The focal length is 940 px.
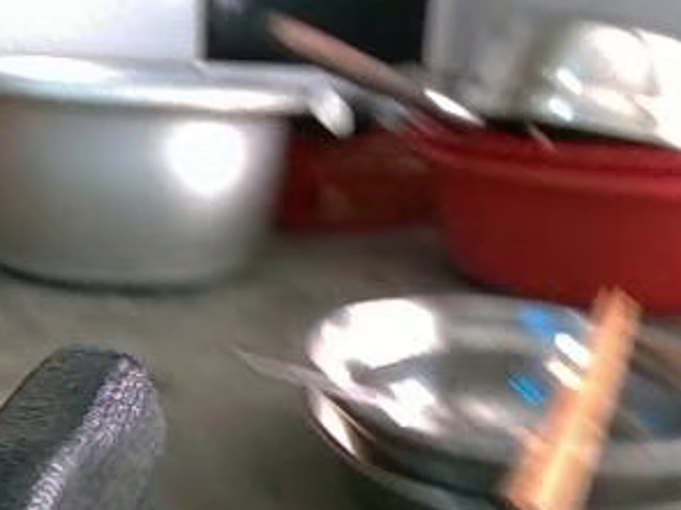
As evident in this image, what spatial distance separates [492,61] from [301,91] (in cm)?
13.2

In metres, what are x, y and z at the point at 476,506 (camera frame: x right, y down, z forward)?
(0.043, 0.078, 0.287)

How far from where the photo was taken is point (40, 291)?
0.557m

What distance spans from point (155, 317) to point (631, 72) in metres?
0.331

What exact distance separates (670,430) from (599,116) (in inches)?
11.21

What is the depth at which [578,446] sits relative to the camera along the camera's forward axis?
0.263 m

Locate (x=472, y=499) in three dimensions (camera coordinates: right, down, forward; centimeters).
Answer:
(4.1, 7.6, 28.7)

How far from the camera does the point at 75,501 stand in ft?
0.233

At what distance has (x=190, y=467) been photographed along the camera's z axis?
1.163 feet

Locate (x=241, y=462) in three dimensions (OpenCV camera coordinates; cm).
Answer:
(-3.8, 8.1, 36.1)

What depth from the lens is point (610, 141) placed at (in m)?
0.571

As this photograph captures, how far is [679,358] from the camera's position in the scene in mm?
365

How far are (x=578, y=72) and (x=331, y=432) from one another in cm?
37.4

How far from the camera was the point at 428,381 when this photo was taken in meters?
0.379

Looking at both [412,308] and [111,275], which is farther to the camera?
[111,275]

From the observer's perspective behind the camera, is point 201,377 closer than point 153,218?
Yes

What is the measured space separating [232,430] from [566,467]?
0.176 metres

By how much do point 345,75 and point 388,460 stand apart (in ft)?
0.854

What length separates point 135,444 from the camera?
87 millimetres

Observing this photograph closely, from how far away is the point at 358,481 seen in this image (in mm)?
329
